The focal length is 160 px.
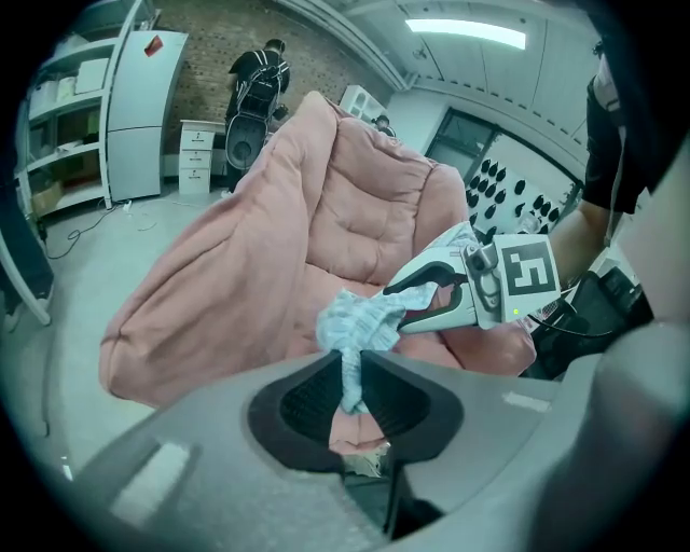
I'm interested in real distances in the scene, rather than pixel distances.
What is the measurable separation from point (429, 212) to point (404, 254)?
0.17m

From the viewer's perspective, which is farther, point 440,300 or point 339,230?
point 339,230

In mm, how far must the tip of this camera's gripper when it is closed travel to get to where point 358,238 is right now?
449

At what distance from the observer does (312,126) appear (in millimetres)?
346

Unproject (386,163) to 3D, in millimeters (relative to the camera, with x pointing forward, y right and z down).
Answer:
(476, 128, -349)

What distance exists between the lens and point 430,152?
2438 mm

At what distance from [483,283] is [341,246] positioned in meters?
0.40

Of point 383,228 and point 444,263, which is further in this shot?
point 383,228

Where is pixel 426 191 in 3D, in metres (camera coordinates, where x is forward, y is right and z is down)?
(0.538, 0.292, -0.287)

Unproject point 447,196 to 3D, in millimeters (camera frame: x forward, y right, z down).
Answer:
(500, 358, -256)

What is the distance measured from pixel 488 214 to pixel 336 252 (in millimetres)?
3006

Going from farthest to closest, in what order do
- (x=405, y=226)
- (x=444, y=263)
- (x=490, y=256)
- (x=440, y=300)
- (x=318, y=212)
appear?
1. (x=405, y=226)
2. (x=318, y=212)
3. (x=440, y=300)
4. (x=444, y=263)
5. (x=490, y=256)

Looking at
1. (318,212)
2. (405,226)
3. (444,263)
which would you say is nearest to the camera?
(444,263)

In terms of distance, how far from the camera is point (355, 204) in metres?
0.51

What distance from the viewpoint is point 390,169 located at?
0.49 meters

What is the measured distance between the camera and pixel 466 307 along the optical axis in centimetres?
14.7

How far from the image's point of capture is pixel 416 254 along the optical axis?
0.53m

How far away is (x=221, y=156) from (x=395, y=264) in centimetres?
227.7

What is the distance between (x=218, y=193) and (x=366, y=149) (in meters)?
1.85

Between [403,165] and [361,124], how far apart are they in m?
0.20

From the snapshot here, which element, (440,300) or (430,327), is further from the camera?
(440,300)

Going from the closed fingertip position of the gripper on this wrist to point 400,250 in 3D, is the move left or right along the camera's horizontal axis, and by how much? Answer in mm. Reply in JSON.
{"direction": "right", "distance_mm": 172}

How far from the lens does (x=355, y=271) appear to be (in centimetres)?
51.1

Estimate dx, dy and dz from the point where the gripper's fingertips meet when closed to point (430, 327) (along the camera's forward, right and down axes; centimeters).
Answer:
(3.9, 7.6, 0.7)

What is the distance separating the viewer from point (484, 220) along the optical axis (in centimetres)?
218.8

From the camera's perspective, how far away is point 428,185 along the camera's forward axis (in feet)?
1.76
